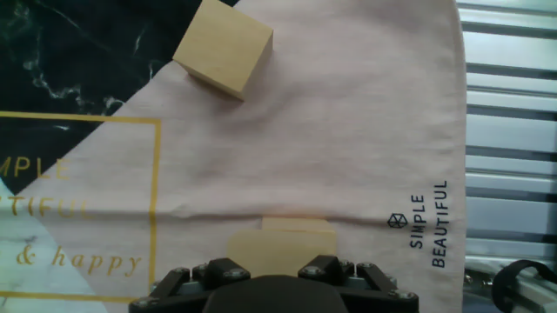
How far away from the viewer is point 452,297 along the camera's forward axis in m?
0.37

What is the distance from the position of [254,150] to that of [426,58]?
185 mm

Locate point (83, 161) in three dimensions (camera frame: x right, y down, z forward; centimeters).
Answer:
(-18.2, 0.8, 36.5)

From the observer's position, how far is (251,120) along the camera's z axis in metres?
0.37

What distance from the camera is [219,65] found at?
1.026 ft

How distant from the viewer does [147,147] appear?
36.8 cm

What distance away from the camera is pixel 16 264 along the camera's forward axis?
361 millimetres

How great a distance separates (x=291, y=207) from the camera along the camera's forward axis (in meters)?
0.37

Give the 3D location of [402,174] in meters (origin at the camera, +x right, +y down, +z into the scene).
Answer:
(0.115, 0.020, 0.374)

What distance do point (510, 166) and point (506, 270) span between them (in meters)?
0.10

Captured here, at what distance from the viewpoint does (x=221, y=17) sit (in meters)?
0.31

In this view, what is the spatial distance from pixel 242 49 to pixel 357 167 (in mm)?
153

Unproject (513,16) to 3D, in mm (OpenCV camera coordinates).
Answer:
(226, -133, 383)

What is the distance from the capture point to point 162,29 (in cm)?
36.8

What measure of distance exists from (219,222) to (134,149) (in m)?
0.10

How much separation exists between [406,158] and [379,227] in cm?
7.0

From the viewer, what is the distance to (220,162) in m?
0.37

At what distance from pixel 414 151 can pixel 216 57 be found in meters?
0.20
